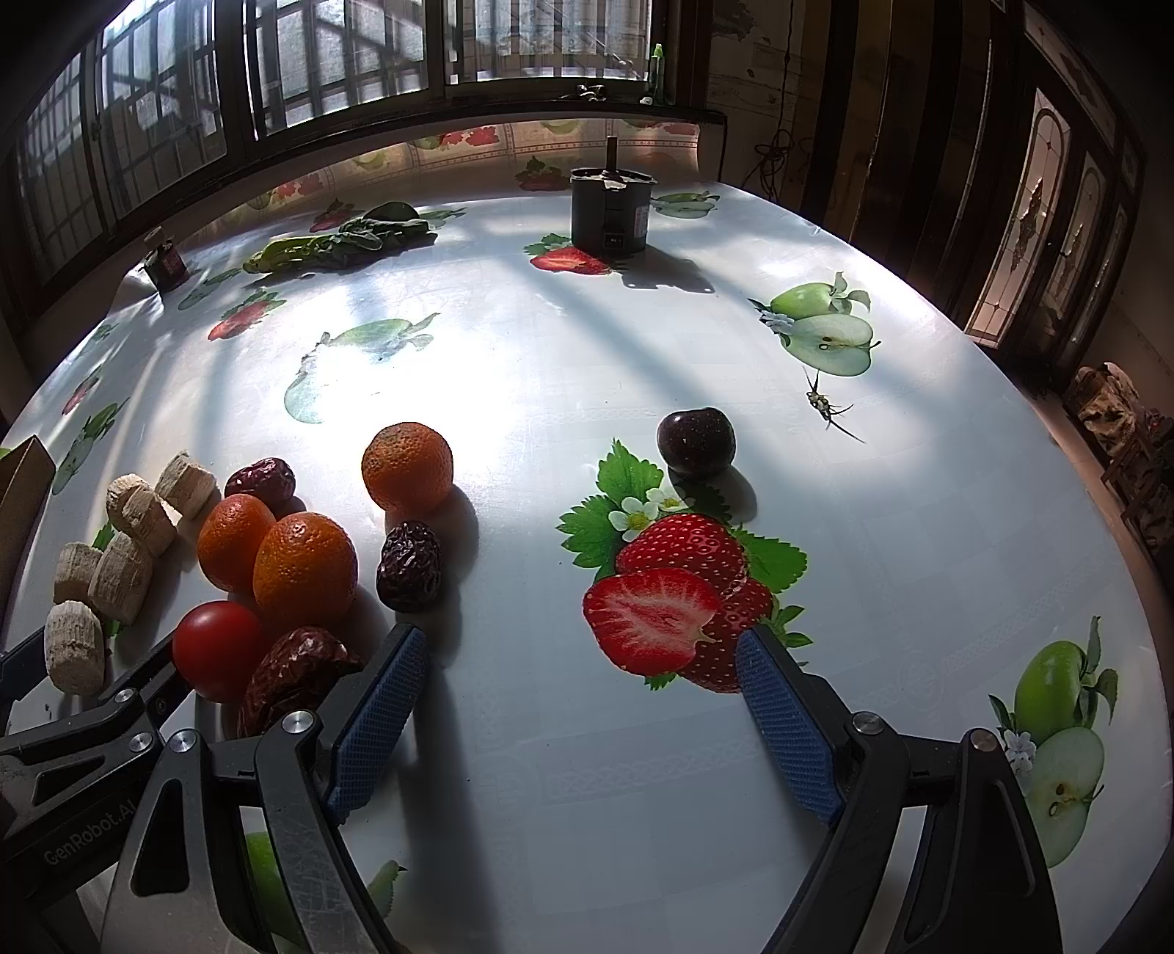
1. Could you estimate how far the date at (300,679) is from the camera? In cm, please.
8.9 cm
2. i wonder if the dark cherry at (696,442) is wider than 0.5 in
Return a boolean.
true
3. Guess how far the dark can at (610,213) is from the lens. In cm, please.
26.7 cm
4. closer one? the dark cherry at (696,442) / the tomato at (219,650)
the tomato
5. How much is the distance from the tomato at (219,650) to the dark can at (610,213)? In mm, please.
326 mm
